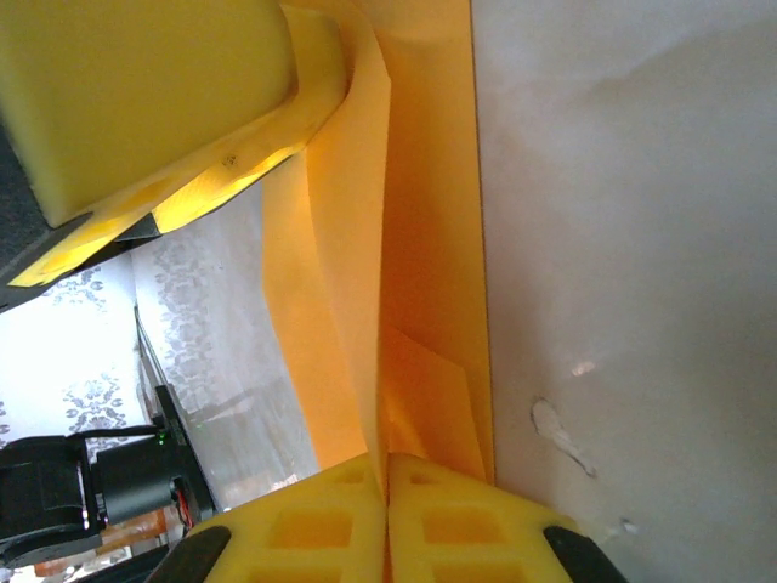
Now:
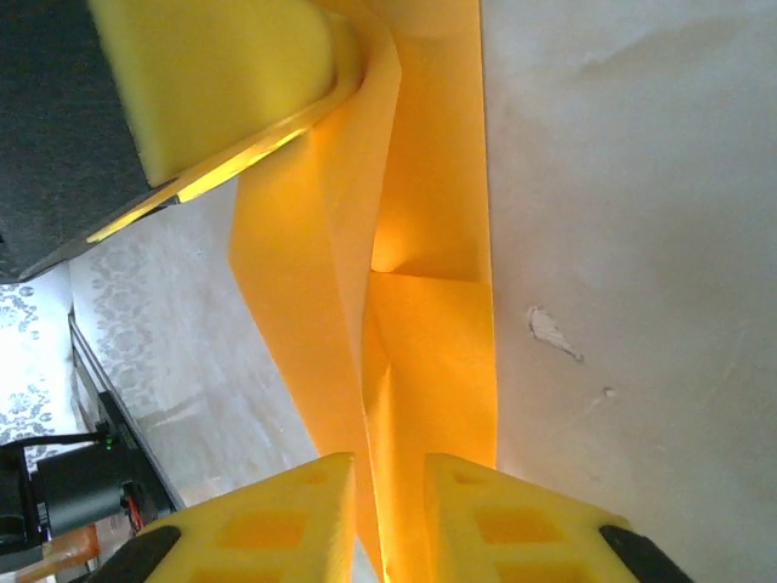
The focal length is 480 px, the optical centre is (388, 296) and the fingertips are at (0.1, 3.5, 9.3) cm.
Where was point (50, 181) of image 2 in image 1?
out of view
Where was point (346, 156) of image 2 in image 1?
[338, 180]
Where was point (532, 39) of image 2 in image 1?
[532, 42]
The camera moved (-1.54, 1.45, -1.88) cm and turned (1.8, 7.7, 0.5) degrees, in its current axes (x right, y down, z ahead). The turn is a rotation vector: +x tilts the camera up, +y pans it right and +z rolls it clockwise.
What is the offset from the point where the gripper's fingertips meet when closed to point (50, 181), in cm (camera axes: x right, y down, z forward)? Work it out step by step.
Same point in image 1: out of view, so can't triangulate
Estimated depth ~ 7.8 cm
Right of the camera = (x - centre x) * depth / focal length = (50 - 388) * 7.8 / 480 = -5.5 cm
Down from the camera = (y - centre y) * depth / focal length = (181 - 296) * 7.8 / 480 = -1.9 cm
From the fingertips = (right, down, depth) - fingertips = (-5.5, -1.9, 7.8) - (0.1, 3.5, 9.3) = (-5.6, -5.4, -1.5) cm
Between the fingers? no
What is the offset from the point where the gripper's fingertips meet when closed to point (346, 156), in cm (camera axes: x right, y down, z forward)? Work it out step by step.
Same point in image 1: (338, 180)
Lens distortion: small
With the camera's turn undone = (338, 180) rotated by (-1.8, -7.7, -0.5) degrees = (271, 194)
Shift in x = 271 - 346 = -75 px
Pixels from centre = 271 - 388 = -117 px
Depth = (focal length * move right - pixels from centre * move ahead) / shift = (480 * (-1.54) - (-117) * (-1.88)) / (-75) = (-739.2 - 219.96) / (-75) = -959.16 / (-75) = 12.8 cm
Right of the camera = (x - centre x) * depth / focal length = (346 - 388) * 12.8 / 480 = -1.1 cm
Down from the camera = (y - centre y) * depth / focal length = (156 - 296) * 12.8 / 480 = -3.7 cm
From the fingertips = (right, down, depth) - fingertips = (-1.1, -3.7, 12.8) - (0.1, 3.5, 9.3) = (-1.2, -7.2, 3.5) cm
Between the fingers? no
